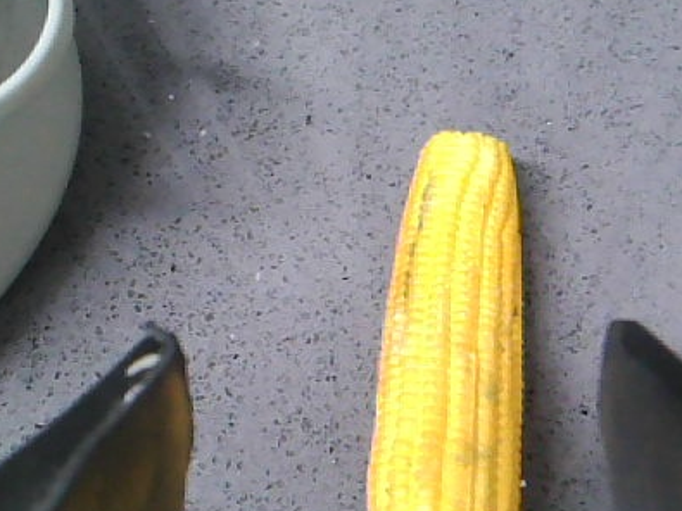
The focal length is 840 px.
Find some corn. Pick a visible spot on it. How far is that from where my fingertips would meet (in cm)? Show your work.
Where the fingertips would meet: pixel (393, 386), depth ≈ 11.7 cm
Corn: pixel (444, 454), depth ≈ 26.7 cm
Forward = object depth − fingertip depth = 26.7 − 11.7 = 15.0 cm
Right of the fingertips ≈ 1.7 cm
Down from the fingertips ≈ 6.2 cm
Distance = √(forward² + right² + down²) = √(15.0² + 1.7² + 6.2²) = 16.3 cm
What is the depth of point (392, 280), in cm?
31.2
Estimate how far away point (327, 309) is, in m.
0.342
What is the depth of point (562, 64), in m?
0.392
